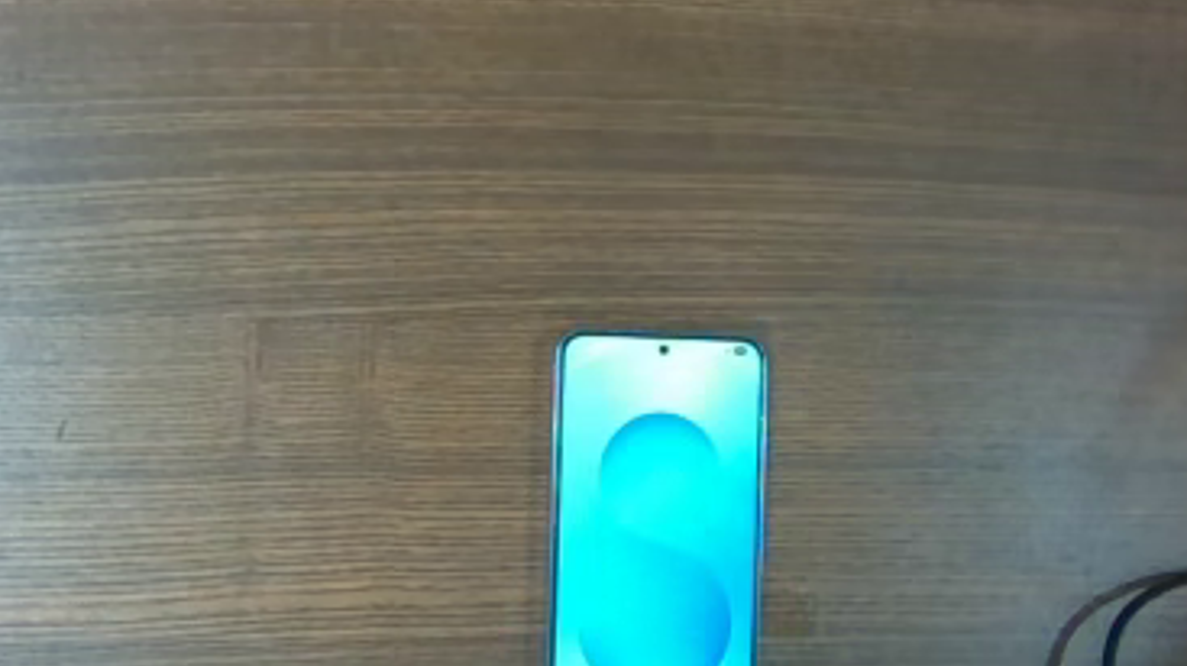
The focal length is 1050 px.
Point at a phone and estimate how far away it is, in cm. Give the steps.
Position in the image: (661, 396)
Edge pixels: (554, 554), (757, 560)
Size in pixels = √((757 - 554)² + (560 - 554)²) = 203 px
True size ≈ 6.9 cm
Distance = focal length × true size / size in pixels = 1050 × 6.9 / 203 = 35.7 cm
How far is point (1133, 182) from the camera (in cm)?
38.0
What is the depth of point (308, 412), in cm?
34.0
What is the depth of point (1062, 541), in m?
0.373
